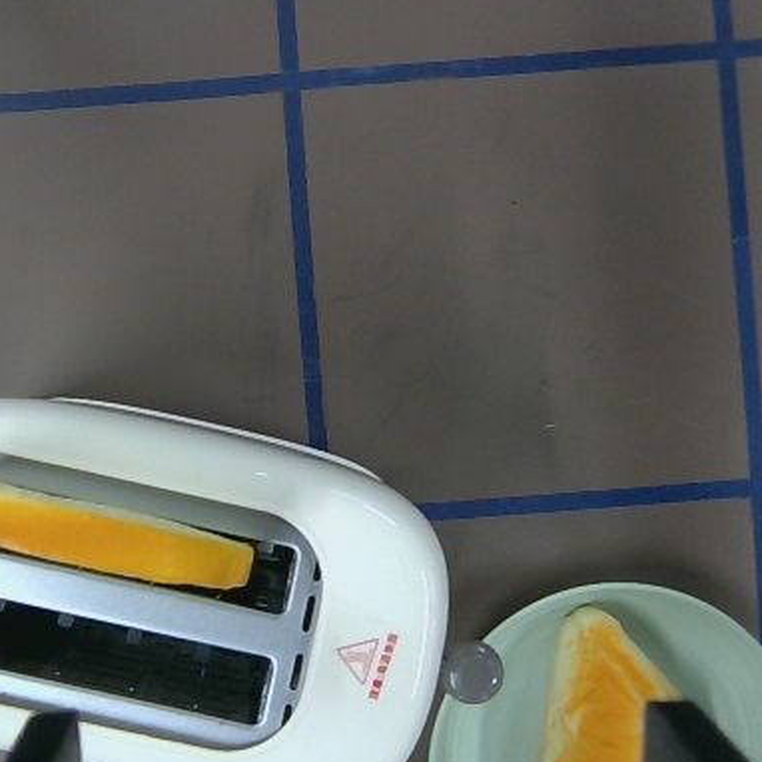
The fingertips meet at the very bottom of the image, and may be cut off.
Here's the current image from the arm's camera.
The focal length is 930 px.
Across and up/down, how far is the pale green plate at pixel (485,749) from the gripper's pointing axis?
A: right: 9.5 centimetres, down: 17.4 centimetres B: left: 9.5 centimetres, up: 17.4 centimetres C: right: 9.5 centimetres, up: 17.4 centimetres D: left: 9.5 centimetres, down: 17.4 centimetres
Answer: A
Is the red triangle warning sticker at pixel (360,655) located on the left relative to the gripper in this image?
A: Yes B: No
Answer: B
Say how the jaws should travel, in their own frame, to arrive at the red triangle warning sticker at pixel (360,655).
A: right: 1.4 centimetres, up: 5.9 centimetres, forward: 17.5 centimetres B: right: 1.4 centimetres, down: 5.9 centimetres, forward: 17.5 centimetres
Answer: B
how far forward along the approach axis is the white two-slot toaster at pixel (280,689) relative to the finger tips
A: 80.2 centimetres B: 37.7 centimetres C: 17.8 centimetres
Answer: C
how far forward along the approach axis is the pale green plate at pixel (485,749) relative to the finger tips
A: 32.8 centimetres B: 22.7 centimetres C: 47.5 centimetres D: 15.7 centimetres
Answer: A
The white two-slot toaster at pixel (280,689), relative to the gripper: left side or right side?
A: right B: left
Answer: B
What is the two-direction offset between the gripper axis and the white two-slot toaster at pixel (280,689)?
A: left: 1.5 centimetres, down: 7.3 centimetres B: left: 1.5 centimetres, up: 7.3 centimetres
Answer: A
